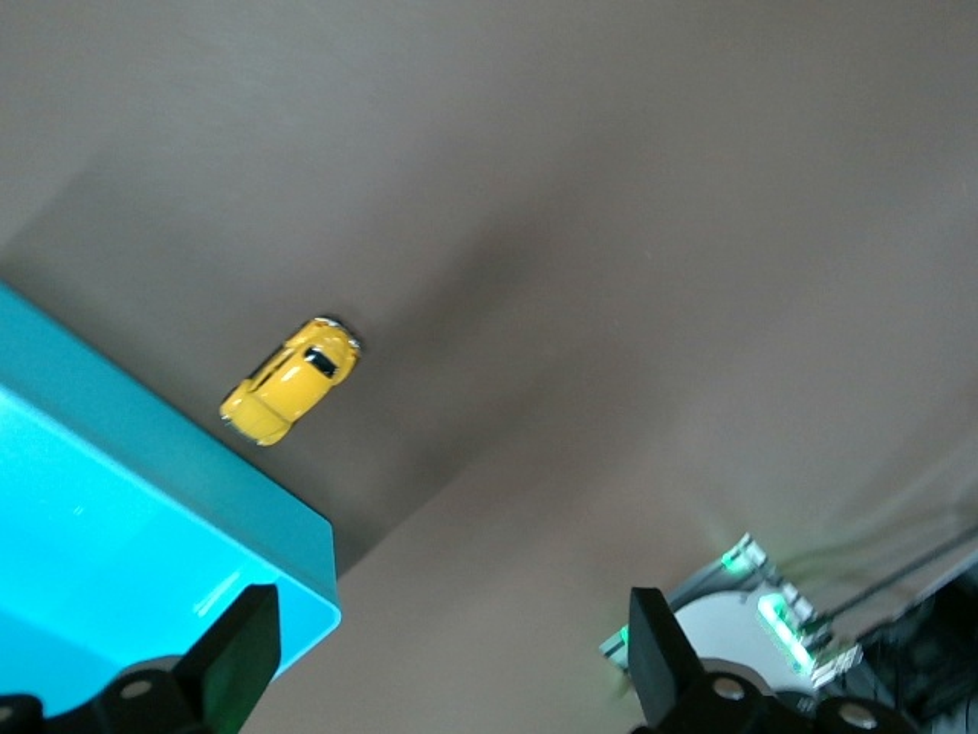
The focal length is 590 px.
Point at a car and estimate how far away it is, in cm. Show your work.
Position in the image: (292, 381)
Opposite edges: (239, 431), (347, 329)
Size in pixels = √((347 − 239)² + (431 − 329)²) = 149 px
Physical size ≈ 10.7 cm
Distance from the camera = focal length × physical size ÷ size in pixels = 590 × 10.7 ÷ 149 = 42.4 cm
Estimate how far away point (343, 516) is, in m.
0.491
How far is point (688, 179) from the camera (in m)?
0.440
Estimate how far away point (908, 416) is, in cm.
58.0
